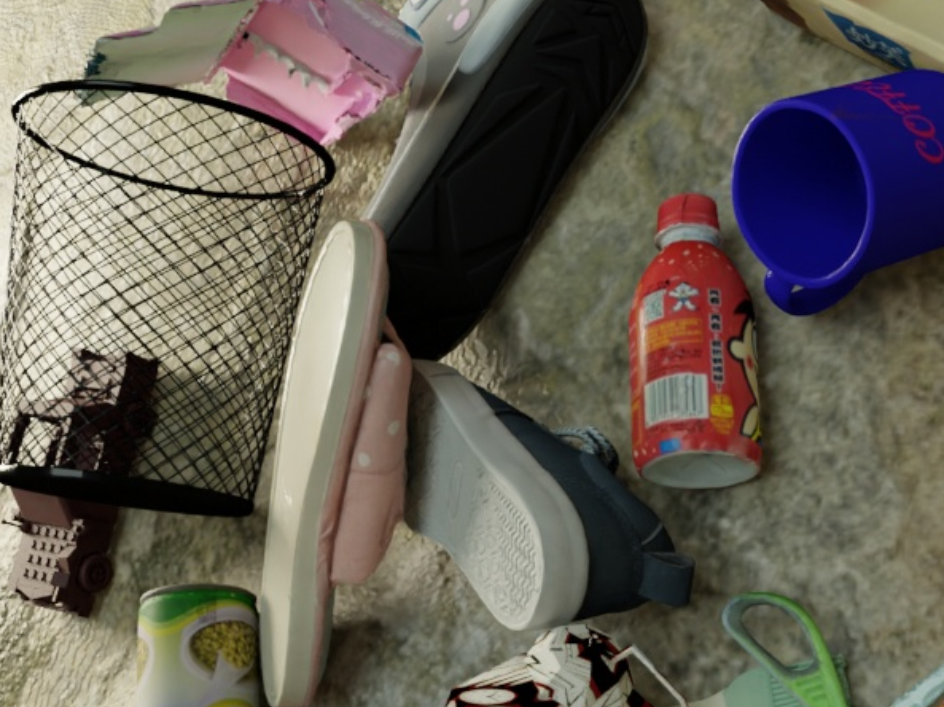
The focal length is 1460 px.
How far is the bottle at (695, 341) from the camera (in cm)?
69.1
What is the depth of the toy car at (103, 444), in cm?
92.4
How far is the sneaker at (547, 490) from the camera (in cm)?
71.3
